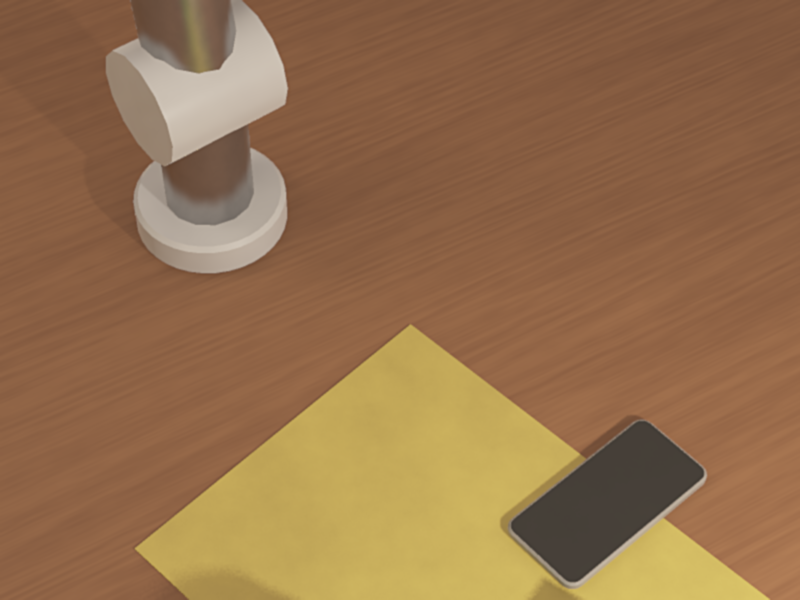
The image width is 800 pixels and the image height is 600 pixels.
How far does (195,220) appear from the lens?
1.510 meters

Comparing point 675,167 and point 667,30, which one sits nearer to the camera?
point 675,167

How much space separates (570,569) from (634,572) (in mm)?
51

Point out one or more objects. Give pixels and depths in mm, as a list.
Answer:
- phone (606,503): 1369 mm

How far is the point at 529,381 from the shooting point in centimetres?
145.5

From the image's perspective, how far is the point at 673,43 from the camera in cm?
171.6

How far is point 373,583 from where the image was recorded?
1.332 m

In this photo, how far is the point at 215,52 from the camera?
4.510ft

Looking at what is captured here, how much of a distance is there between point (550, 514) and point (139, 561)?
1.061ft

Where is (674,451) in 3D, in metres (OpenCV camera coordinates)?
(0.222, 0.123, 1.400)

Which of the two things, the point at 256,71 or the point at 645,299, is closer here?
the point at 256,71

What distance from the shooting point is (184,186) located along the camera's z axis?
58.28 inches

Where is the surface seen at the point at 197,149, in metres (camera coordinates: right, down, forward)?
(-0.168, -0.125, 1.437)

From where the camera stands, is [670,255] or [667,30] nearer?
[670,255]

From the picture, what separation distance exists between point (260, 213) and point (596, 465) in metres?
0.375

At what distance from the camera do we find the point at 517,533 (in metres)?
1.351

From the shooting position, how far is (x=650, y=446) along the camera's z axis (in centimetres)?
140.3

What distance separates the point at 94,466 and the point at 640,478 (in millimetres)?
440
